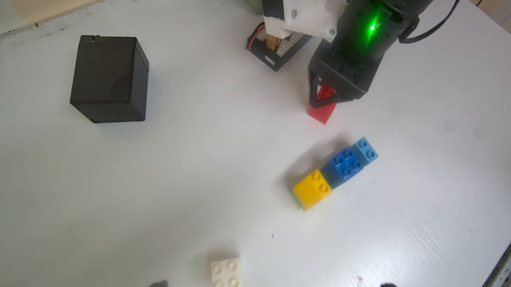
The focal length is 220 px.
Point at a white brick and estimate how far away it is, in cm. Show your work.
Pixel: (226, 274)
Endpoints: (211, 276), (241, 273)
Apparent size = sqrt((241 - 211)^2 + (276 - 273)^2) = 30 px
True size ≈ 3.1 cm
Depth = focal length * true size / apparent size = 220 * 3.1 / 30 = 22.7 cm
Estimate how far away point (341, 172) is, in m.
0.262
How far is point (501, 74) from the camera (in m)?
0.426
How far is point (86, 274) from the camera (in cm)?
24.4
